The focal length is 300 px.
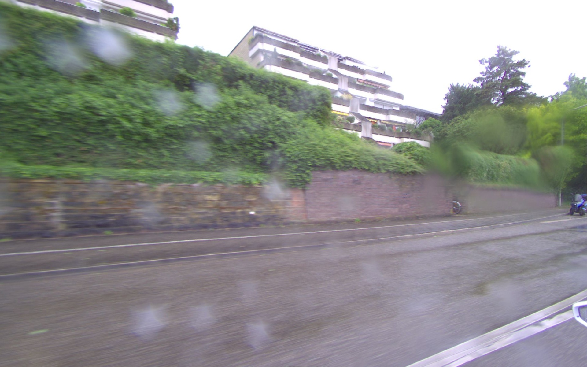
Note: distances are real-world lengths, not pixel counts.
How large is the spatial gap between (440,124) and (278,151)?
36240 mm

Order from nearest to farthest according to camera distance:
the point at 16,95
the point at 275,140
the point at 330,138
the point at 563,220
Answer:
the point at 16,95, the point at 275,140, the point at 330,138, the point at 563,220

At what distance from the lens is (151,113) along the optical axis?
345 inches

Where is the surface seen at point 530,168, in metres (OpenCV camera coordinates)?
(17.57, -1.24, 22.55)

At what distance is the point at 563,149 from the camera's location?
26251 mm

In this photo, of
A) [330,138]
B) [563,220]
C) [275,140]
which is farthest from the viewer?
[563,220]

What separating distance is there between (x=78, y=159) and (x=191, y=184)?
2925 mm

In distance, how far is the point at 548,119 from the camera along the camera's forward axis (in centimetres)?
2956

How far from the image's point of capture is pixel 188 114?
9.27 m

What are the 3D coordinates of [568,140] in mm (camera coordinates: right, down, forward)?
(27826, -4468, 30734)

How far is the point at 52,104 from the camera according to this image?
7.65m

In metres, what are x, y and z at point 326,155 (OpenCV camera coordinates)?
(1.11, -1.07, 10.94)

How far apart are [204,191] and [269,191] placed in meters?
2.13

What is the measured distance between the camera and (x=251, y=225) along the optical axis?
9.47m

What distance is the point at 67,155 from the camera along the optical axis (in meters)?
7.93

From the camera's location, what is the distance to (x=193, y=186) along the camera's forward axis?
886 centimetres

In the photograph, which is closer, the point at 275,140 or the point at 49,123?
the point at 49,123

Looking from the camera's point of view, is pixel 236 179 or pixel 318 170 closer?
pixel 236 179

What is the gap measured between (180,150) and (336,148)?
5.44 metres

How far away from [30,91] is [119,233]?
13.1 ft

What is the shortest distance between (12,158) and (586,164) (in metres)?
53.3

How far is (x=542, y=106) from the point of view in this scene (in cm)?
3386

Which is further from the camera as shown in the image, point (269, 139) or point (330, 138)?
point (330, 138)
